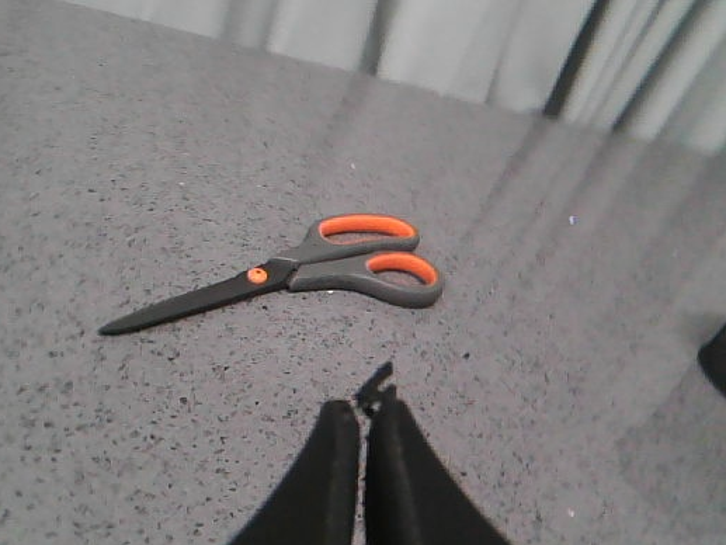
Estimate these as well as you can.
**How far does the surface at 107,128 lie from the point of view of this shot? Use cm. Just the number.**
42.0

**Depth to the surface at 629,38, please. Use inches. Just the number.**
28.7

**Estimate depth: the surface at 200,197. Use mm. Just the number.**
397

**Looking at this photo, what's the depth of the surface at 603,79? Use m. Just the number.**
0.757

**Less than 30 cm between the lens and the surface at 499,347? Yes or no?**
No.

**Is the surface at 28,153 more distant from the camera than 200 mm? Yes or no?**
Yes.

